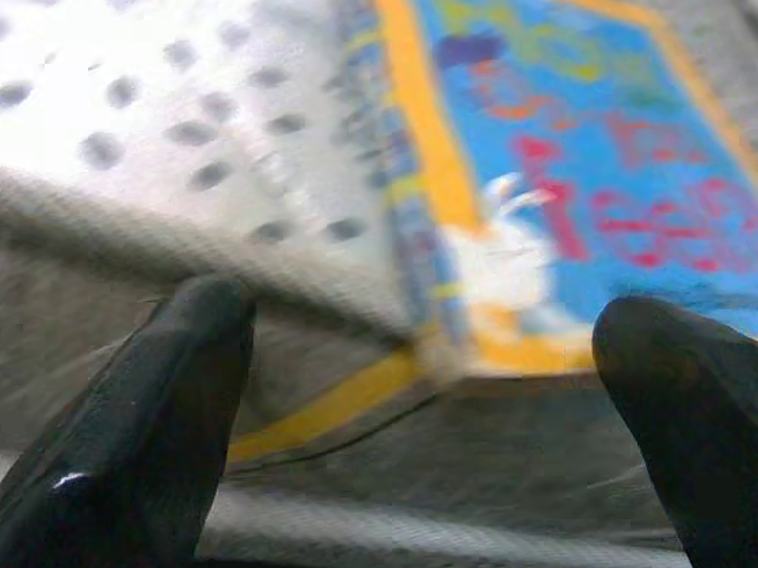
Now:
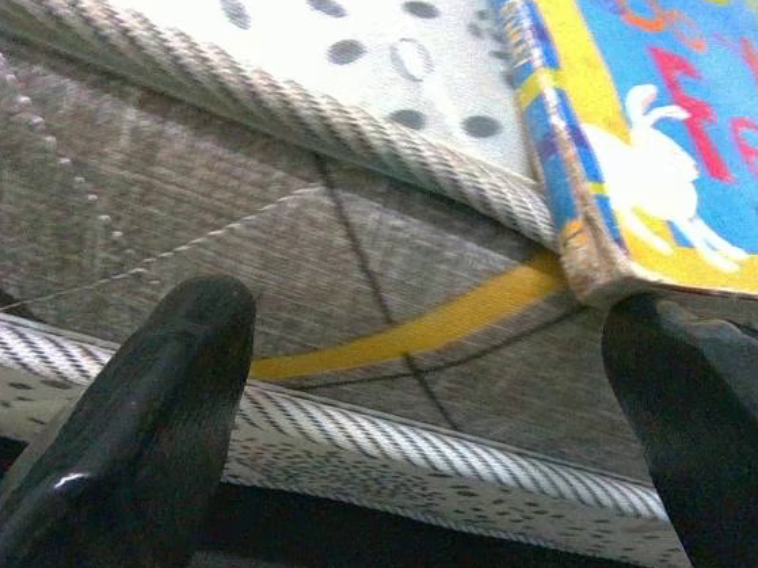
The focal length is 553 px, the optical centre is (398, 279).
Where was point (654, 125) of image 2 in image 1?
[512, 213]
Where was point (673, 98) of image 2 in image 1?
[534, 183]
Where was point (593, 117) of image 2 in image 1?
[453, 216]
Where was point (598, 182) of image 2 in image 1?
[453, 282]
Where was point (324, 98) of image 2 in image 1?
[183, 234]
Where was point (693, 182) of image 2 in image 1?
[546, 266]
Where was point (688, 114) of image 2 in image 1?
[548, 197]
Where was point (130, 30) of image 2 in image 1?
out of view
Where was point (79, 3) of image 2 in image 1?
out of view
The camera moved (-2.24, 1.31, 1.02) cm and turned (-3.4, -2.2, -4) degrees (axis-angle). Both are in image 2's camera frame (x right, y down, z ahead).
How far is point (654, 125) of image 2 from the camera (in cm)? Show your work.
Match in image 1: (512, 213)
Lens distortion: small
With the camera's turn undone = (512, 213) rotated by (3.4, 2.2, 4) degrees = (541, 188)
Disparity in x = 541 - 654 = -113 px
Pixels from centre = 541 - 398 = 143 px
Depth = (focal length × move right - pixels from centre × move ahead) / disparity = (553 × (-2.24) - 143 × 1.02) / (-113) = (-1238.72 - 145.86) / (-113) = -1384.58 / (-113) = 12.3 cm
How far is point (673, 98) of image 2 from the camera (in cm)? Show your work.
Match in image 1: (534, 183)
Lens distortion: small
With the camera's turn undone = (534, 183) rotated by (3.4, 2.2, 4) degrees = (566, 158)
Disparity in x = 566 - 673 = -107 px
Pixels from centre = 566 - 398 = 168 px
Depth = (focal length × move right - pixels from centre × move ahead) / disparity = (553 × (-2.24) - 168 × 1.02) / (-107) = (-1238.72 - 171.36) / (-107) = -1410.08 / (-107) = 13.2 cm
